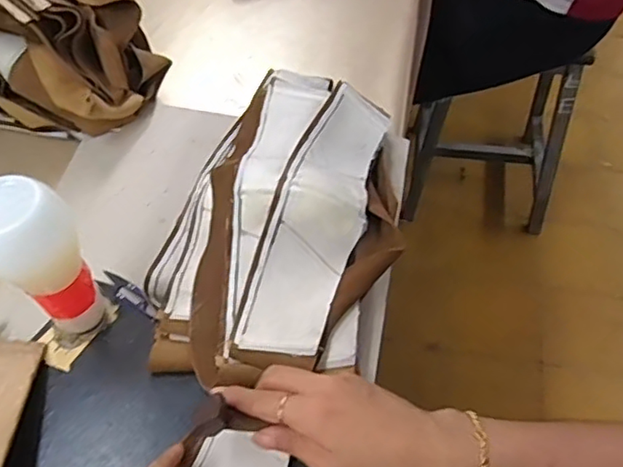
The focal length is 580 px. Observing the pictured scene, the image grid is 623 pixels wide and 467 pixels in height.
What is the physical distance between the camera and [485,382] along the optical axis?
122.6 cm

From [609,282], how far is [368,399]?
3.935 feet

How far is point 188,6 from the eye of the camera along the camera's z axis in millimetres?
861

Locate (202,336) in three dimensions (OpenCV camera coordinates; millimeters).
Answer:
(-97, 92, 517)

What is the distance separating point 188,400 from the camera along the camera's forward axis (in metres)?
0.51

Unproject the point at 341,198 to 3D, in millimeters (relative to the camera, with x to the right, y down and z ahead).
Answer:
(29, -34, 556)

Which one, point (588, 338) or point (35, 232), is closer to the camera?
point (35, 232)

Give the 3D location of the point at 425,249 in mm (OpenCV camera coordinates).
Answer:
(288, 40, 1467)

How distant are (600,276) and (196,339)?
1.18 metres

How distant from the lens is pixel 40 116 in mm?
673

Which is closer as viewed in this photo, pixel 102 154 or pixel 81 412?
pixel 81 412

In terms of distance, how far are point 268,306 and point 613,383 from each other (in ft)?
3.28

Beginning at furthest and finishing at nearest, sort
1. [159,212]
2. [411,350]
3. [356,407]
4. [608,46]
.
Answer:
[608,46] > [411,350] > [159,212] > [356,407]

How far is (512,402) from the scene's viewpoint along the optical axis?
3.948 feet

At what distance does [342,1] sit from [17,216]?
0.59 meters

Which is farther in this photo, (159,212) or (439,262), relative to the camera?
(439,262)

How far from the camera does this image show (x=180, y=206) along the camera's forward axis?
64.3 cm

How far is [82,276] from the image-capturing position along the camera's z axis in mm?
499

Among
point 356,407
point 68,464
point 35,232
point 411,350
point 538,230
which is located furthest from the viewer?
point 538,230

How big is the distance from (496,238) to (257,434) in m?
1.15

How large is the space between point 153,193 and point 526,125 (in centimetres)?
121.4

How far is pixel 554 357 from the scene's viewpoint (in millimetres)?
1251

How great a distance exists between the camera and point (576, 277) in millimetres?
1380
